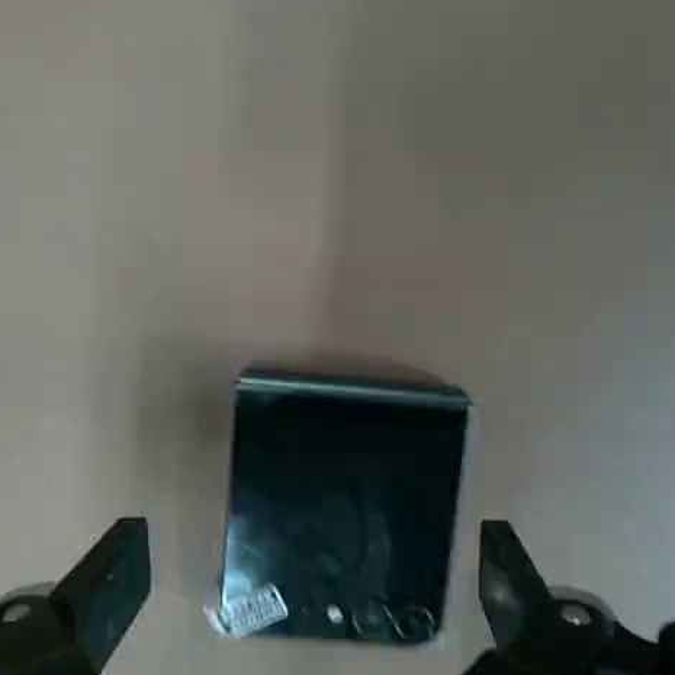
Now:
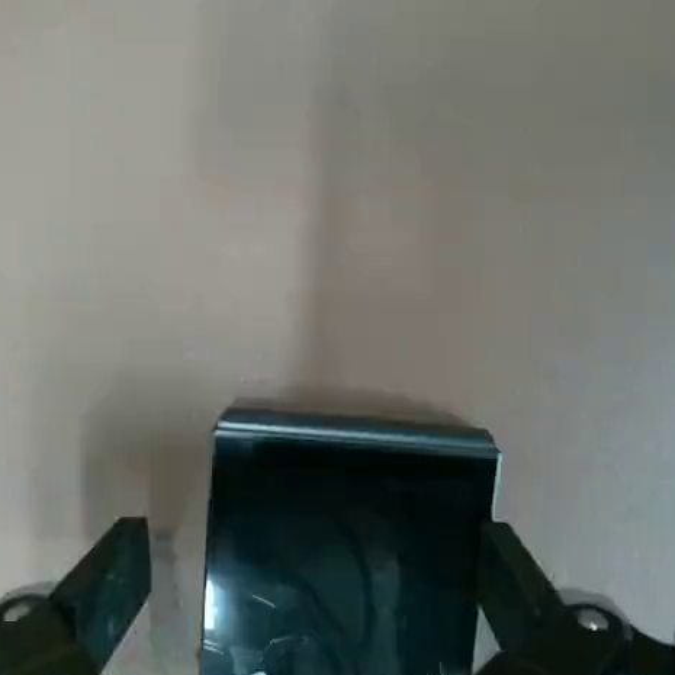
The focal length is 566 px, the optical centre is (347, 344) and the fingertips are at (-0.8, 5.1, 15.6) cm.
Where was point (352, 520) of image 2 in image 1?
[351, 465]
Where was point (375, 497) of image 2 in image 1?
[372, 440]
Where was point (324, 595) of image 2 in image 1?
[325, 533]
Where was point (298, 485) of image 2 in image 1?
[310, 430]
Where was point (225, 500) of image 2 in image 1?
[245, 447]
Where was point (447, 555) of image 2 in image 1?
[431, 491]
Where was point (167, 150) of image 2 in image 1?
[203, 144]
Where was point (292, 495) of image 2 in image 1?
[305, 438]
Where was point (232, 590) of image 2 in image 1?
[249, 526]
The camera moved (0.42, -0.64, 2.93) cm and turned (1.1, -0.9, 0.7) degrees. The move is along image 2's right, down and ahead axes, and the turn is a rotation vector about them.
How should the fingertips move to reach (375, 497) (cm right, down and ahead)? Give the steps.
Same point in image 1: (372, 440)
Lens distortion: small
With the camera's turn undone = (372, 440) rotated by (-1.1, 0.9, -0.7) degrees = (382, 451)
Shift in y = 451 - 497 = -46 px
Pixels from centre = 451 - 344 = 107 px
Depth = (focal length * move down - pixels from centre * move ahead) / shift = (566 * (-0.64) - 107 * 2.93) / (-46) = (-362.24 - 313.51) / (-46) = -675.75 / (-46) = 14.7 cm
Right of the camera = (x - centre x) * depth / focal length = (375 - 347) * 14.7 / 566 = 0.7 cm
Down from the camera = (y - centre y) * depth / focal length = (497 - 344) * 14.7 / 566 = 4.0 cm
From the fingertips = (right, down, depth) - fingertips = (0.7, 4.0, 14.7) - (-0.8, 5.1, 15.6) = (1.5, -1.1, -0.9) cm
If I closed now, would that point be between the fingertips? maybe
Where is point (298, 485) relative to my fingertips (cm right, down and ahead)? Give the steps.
Same point in image 1: (310, 430)
Lens distortion: small
With the camera's turn undone = (310, 430) rotated by (-1.1, 0.9, -0.7) degrees = (320, 441)
Shift in y = 441 - 485 = -44 px
Pixels from centre = 441 - 344 = 97 px
Depth = (focal length * move down - pixels from centre * move ahead) / shift = (566 * (-0.64) - 97 * 2.93) / (-44) = (-362.24 - 284.21) / (-44) = -646.45 / (-44) = 14.7 cm
Right of the camera = (x - centre x) * depth / focal length = (298 - 347) * 14.7 / 566 = -1.3 cm
Down from the camera = (y - centre y) * depth / focal length = (485 - 344) * 14.7 / 566 = 3.7 cm
From the fingertips = (right, down, depth) - fingertips = (-1.3, 3.7, 14.7) - (-0.8, 5.1, 15.6) = (-0.5, -1.4, -0.9) cm
If I closed now, would that point be between the fingertips? maybe
